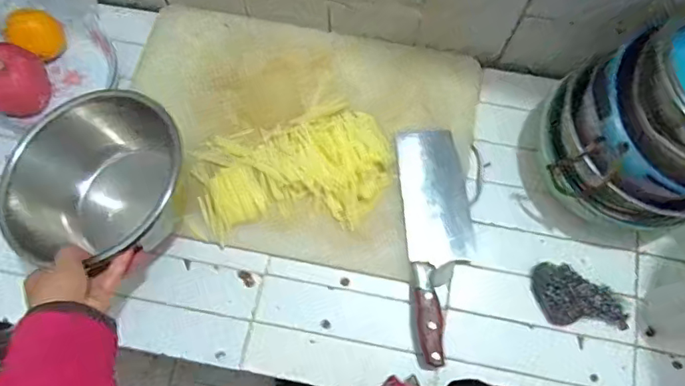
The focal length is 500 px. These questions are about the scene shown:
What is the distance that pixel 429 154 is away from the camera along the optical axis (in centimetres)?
67.2

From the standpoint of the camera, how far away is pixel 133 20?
753 mm

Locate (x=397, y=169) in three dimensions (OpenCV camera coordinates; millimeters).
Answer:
(73, -32, 662)

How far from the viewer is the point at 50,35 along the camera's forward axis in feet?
2.315

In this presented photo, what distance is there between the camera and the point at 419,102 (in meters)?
0.694

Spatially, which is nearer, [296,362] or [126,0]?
[296,362]

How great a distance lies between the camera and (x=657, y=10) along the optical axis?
552 millimetres

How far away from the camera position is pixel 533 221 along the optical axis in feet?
2.194

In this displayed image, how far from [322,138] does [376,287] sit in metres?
0.206

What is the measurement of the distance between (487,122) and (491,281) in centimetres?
22.3

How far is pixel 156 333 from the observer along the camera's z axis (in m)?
0.628

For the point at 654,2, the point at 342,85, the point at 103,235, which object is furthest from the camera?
the point at 342,85

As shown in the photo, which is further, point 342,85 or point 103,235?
point 342,85

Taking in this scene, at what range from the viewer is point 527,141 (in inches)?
27.09

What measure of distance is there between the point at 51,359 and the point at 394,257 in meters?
0.387

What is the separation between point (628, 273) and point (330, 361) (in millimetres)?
403

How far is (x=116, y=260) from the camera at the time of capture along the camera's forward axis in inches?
20.35

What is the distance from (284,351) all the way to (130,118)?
0.349 metres

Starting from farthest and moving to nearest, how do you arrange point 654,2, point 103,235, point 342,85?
point 342,85 > point 103,235 > point 654,2

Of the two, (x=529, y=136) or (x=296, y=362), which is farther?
(x=529, y=136)

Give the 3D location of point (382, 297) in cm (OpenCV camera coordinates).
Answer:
(5.1, 13.4, 63.7)

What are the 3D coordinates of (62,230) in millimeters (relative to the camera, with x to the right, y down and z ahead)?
(-327, 44, 589)

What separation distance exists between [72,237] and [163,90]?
24.1 cm
